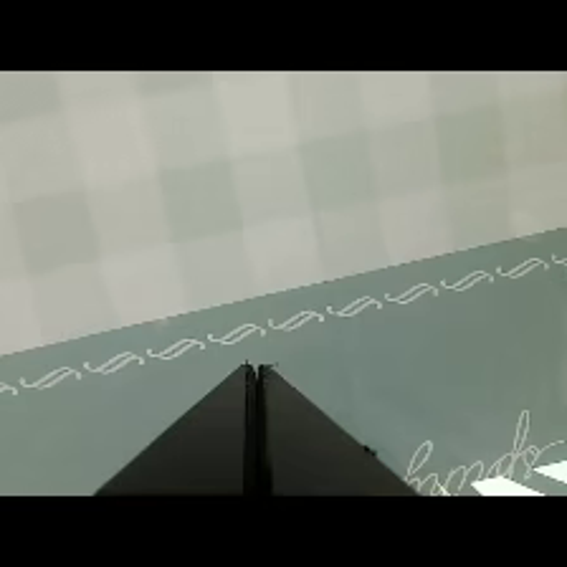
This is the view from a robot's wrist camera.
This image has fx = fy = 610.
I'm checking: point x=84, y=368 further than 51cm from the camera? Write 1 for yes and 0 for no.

0

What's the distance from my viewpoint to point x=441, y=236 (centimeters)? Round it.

35

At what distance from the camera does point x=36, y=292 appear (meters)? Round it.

0.32

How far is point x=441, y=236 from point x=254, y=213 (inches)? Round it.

4

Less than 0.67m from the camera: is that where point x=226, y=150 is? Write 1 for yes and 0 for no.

1

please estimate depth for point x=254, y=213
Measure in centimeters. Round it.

33

